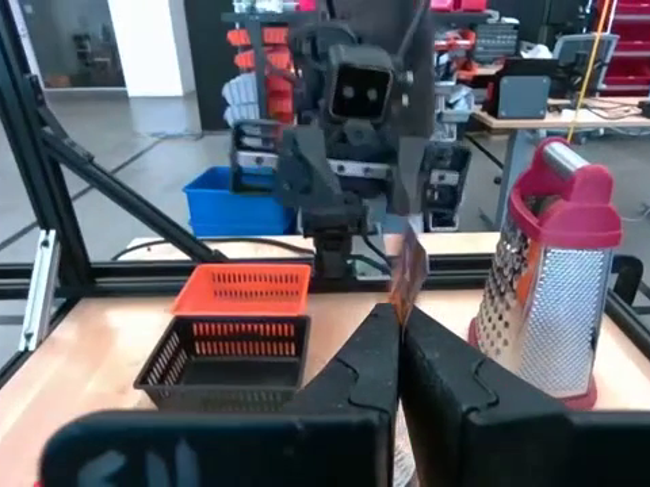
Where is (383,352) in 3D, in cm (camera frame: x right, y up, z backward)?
(1.0, -1.9, -7.5)

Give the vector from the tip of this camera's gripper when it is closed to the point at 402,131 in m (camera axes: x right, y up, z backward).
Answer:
(0.043, 0.104, -0.222)

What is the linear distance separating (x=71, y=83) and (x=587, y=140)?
5.99 metres

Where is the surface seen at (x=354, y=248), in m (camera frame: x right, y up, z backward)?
(0.046, -0.007, -0.673)

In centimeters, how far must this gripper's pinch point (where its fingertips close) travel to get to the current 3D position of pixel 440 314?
49.4

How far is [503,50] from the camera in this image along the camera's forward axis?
3214 mm

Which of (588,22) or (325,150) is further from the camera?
(588,22)

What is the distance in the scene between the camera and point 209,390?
40.2 cm

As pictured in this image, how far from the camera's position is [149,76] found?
5128 mm

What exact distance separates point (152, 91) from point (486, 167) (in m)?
3.88

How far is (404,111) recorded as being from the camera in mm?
329

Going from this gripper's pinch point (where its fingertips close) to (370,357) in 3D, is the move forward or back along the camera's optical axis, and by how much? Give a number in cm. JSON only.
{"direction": "back", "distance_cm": 3.5}

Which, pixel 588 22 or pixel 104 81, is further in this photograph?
pixel 104 81

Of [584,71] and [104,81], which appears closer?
[584,71]

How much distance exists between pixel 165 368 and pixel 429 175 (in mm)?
334

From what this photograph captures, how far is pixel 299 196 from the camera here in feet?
1.00

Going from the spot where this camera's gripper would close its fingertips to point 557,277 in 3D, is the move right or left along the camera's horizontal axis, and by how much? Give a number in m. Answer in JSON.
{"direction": "right", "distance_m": 0.188}

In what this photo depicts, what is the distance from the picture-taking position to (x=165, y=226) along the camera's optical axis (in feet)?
1.93

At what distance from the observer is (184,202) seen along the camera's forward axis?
10.390ft

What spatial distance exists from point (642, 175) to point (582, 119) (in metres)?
2.17

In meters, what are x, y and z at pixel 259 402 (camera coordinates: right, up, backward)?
(-0.060, -0.147, -0.405)

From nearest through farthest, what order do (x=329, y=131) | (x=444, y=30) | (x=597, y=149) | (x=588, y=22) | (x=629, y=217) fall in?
(x=329, y=131)
(x=444, y=30)
(x=629, y=217)
(x=588, y=22)
(x=597, y=149)

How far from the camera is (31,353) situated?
0.54 meters

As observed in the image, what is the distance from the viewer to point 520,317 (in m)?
0.40

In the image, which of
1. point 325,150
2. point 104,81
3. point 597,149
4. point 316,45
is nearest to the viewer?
point 325,150

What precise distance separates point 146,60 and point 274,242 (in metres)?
5.14

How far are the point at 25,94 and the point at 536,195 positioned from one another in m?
0.58
